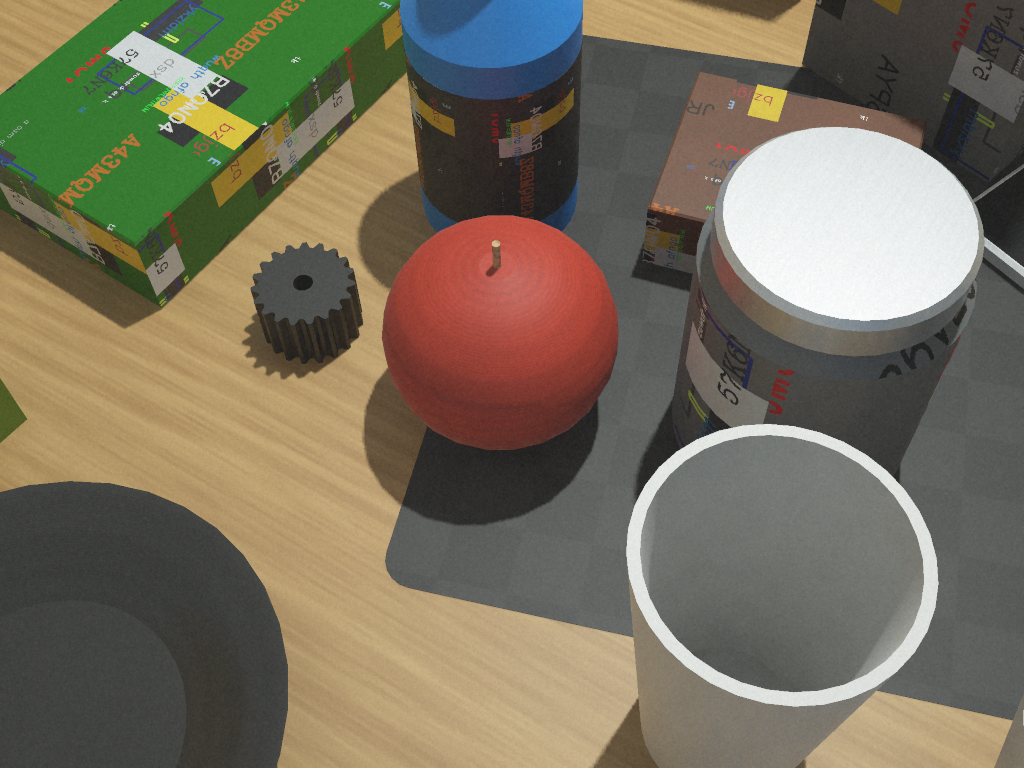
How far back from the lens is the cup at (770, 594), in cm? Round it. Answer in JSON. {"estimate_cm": 35}
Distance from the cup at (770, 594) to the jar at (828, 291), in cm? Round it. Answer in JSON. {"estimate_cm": 9}
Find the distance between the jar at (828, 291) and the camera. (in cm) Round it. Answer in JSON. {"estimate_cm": 32}
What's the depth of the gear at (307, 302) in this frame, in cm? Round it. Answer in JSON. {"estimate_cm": 43}
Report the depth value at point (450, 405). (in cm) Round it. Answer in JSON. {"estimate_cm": 38}
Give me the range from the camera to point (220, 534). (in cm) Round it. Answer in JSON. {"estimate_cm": 38}
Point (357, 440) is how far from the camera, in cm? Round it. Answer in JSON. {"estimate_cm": 43}
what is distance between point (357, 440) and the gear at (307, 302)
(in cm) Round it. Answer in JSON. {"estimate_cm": 5}
